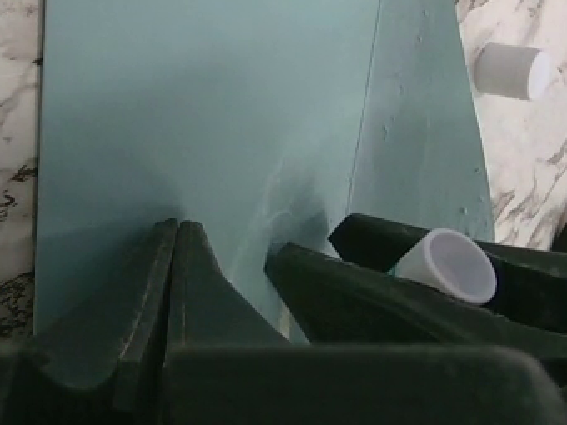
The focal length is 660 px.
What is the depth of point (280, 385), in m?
0.03
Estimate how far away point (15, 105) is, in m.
0.12
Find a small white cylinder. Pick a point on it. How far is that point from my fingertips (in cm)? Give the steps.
Where the fingertips would meet: at (174, 235), depth ≈ 14.9 cm
Small white cylinder: at (516, 70), depth ≈ 24.1 cm
Ahead = object depth − fingertip depth = 24.1 − 14.9 = 9.2 cm
Right of the fingertips ≈ 12.2 cm
Down from the fingertips ≈ -4.9 cm
Total distance = √(ahead² + right² + down²) = √(9.2² + 12.2² + (-4.9)²) = 16.0 cm
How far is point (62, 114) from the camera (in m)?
0.13
